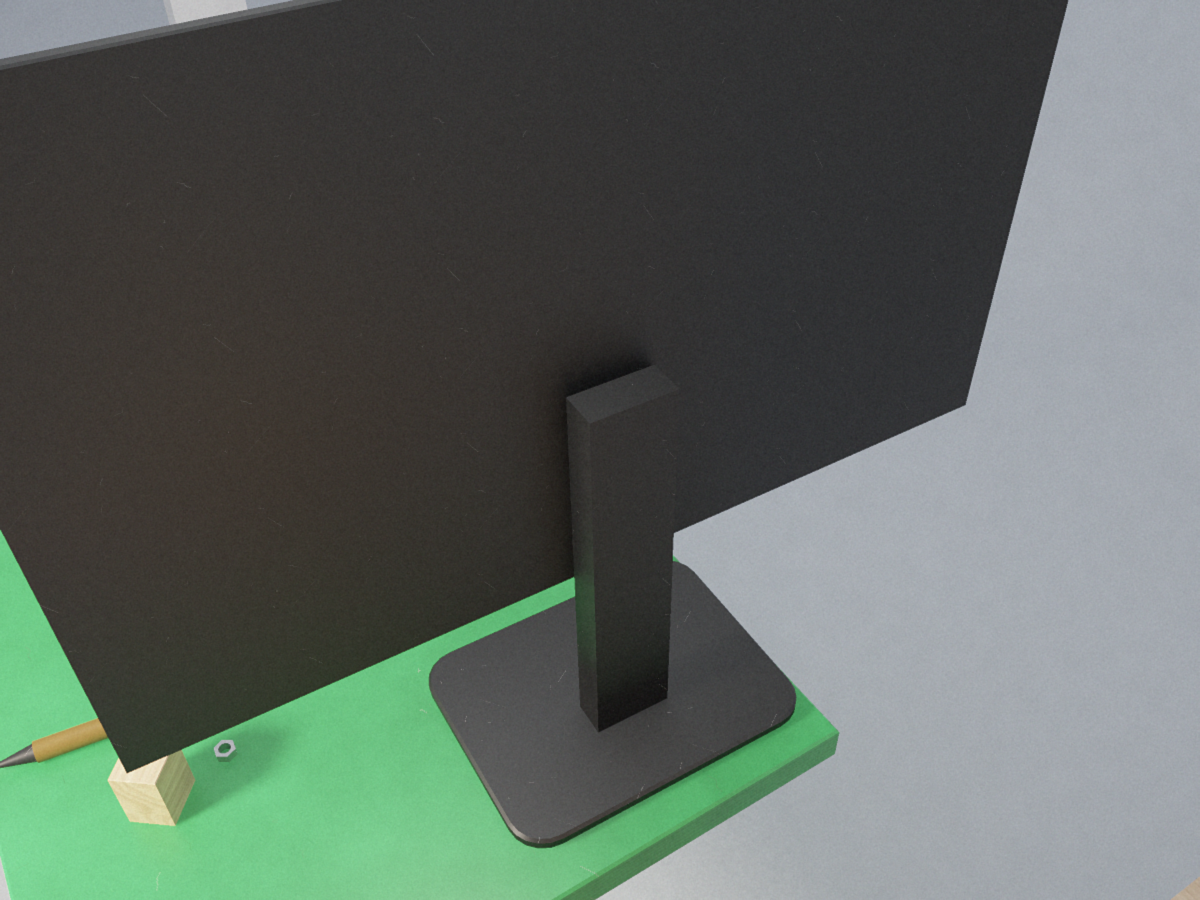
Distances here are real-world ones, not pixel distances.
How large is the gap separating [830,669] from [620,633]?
3.061 ft

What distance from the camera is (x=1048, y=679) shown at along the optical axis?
154.3 cm

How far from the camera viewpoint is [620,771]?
73.2cm

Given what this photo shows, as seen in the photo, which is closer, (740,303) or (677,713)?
(740,303)

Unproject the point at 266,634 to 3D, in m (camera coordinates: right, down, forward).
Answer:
(-0.173, 0.095, 0.583)

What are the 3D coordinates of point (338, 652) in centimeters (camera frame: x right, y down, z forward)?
(-14.4, 11.1, 61.9)

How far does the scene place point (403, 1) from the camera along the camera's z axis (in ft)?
1.41

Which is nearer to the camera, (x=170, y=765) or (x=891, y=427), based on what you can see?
(x=170, y=765)

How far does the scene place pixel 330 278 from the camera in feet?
1.58

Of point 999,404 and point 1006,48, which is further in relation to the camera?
point 999,404

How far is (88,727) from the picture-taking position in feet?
2.49

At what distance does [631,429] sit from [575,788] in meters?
0.26

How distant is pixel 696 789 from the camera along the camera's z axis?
733 millimetres

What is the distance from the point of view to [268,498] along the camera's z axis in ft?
1.75

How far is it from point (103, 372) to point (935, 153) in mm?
450

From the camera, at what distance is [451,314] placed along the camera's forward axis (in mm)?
526

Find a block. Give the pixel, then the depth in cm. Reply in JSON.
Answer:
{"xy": [154, 789], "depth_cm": 69.1}

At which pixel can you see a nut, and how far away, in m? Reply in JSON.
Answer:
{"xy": [224, 746], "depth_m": 0.759}

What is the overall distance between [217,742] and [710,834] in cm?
77.6
